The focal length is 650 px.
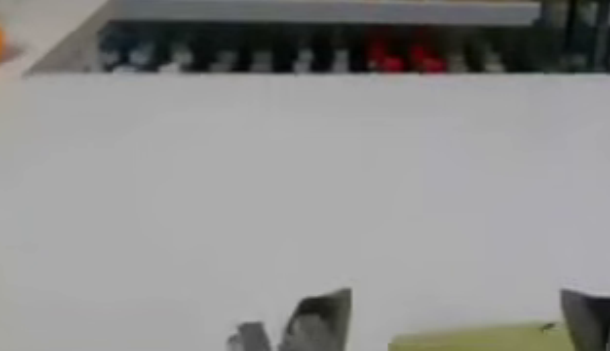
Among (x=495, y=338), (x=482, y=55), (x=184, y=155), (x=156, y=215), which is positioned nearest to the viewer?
(x=495, y=338)

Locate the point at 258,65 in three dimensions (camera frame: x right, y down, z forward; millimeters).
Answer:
(-81, -204, 1217)

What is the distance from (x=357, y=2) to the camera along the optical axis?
3.363 ft

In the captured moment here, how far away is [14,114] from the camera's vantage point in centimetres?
52.0

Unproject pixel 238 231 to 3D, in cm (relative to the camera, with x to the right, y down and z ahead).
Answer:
(-3.6, 3.1, 38.2)

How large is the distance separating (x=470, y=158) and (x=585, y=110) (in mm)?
137

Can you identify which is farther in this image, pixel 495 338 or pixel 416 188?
pixel 416 188

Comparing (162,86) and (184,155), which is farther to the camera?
(162,86)

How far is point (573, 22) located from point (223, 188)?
767mm

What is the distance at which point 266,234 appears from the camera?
377mm

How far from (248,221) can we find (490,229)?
0.467 ft

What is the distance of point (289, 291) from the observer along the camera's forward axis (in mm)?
334

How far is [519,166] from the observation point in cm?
43.0

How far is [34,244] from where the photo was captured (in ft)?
1.238

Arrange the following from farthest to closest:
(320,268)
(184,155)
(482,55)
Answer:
1. (482,55)
2. (184,155)
3. (320,268)

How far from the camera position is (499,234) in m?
0.366

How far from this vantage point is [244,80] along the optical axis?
0.562 meters

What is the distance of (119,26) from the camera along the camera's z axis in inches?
48.82

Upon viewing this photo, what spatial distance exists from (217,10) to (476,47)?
20.36 inches

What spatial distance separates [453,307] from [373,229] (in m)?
0.076

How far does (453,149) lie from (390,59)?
675mm

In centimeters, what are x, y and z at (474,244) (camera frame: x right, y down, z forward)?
(9.7, 4.0, 36.0)

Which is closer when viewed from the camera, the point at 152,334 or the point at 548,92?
the point at 152,334
